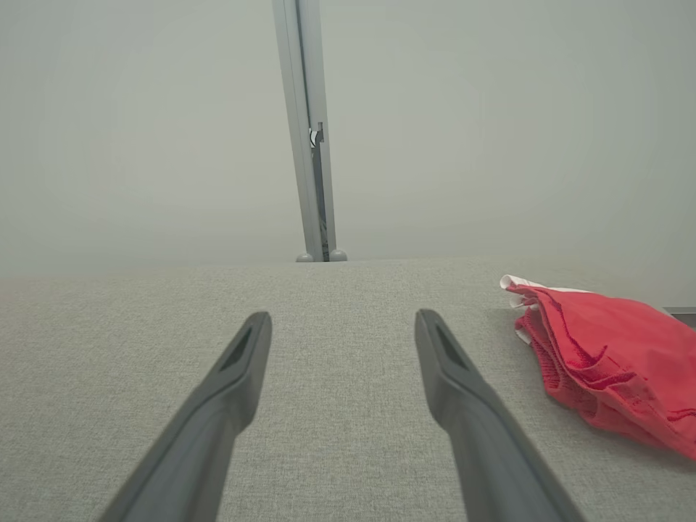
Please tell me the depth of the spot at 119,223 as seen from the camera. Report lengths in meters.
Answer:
0.777m
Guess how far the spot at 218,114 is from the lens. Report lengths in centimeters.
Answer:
67.3cm
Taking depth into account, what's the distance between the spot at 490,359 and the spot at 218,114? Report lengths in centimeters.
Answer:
62.7cm
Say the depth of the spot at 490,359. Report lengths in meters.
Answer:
0.298m
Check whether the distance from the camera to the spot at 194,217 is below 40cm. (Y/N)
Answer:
N
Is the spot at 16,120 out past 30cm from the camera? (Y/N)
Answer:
Y
